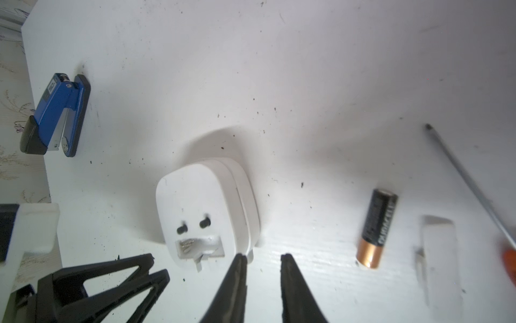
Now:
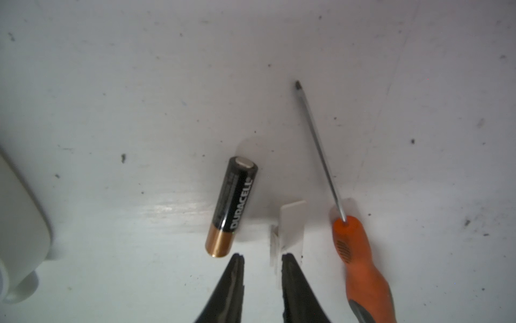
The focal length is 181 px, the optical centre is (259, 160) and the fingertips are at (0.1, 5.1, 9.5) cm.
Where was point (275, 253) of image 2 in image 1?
[423, 275]
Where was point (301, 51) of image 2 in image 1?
[429, 102]
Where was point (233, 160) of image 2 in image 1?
[376, 190]
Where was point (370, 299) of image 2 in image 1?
out of view
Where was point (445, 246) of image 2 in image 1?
out of view
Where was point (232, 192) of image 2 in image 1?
[378, 213]
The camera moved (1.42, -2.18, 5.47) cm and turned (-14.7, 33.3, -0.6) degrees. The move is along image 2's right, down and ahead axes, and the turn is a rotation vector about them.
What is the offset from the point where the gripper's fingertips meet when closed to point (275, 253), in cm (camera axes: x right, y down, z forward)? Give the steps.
In image 1: (423, 275)
Lens distortion: small
Without the rotation = (423, 275) rotated by (14.7, -33.3, 0.6) degrees = (280, 199)
Shift in y = 199 - 253 = -54 px
Pixels from centre = 199 - 160 = 39 px
Depth = (focal length * move down - pixels from centre * move ahead) / shift = (181 * (-2.18) - 39 * 5.47) / (-54) = (-394.58 - 213.33) / (-54) = -607.91 / (-54) = 11.3 cm
Right of the camera ~ 1.0 cm
Down from the camera ~ 5.4 cm
From the fingertips = (right, down, depth) - fingertips = (1.0, 5.4, 11.3) - (0.1, 5.1, 9.5) = (0.9, 0.3, 1.8) cm
Between the fingers? maybe
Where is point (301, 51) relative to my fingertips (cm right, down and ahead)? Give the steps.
In image 1: (429, 102)
Lens distortion: small, but non-square pixels can throw off triangulation
Depth by eye ~ 8.1 cm
Right of the camera ~ 1.9 cm
Down from the camera ~ -4.5 cm
From the fingertips = (right, down, depth) - fingertips = (1.9, -4.5, 8.1) - (0.1, 5.1, 9.5) = (1.8, -9.6, -1.4) cm
Between the fingers? no
